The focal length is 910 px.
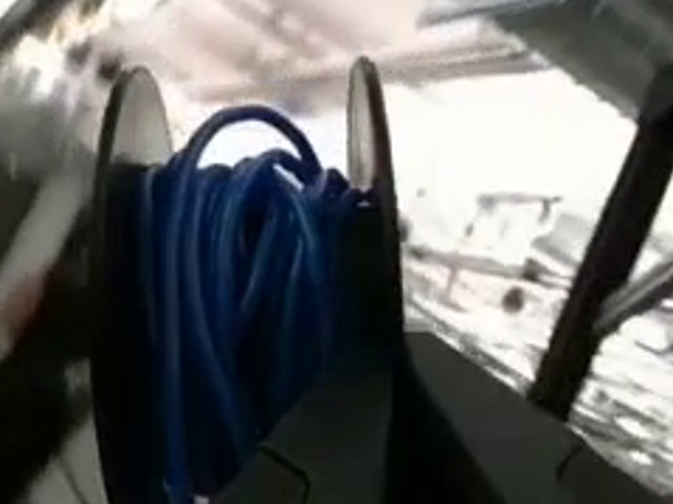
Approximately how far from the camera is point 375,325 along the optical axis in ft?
0.343

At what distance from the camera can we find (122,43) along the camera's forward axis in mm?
5926

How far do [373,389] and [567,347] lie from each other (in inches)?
26.74

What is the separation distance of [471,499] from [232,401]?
0.040m

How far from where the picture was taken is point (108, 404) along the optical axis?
109mm

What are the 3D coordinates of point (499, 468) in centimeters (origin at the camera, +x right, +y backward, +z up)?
(1.3, -7.2, -1.7)

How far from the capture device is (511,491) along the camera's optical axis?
68 millimetres

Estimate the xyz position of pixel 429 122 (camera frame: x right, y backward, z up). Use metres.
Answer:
(0.477, -4.746, 0.675)

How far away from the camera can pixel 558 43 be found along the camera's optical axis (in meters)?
3.119

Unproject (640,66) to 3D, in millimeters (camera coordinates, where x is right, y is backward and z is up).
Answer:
(1053, -3176, 647)

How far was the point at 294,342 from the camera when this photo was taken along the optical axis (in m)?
0.109

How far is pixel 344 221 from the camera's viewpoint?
0.114 m

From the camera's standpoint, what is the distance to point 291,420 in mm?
80

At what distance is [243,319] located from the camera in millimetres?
111

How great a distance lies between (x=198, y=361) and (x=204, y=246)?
1.5 centimetres
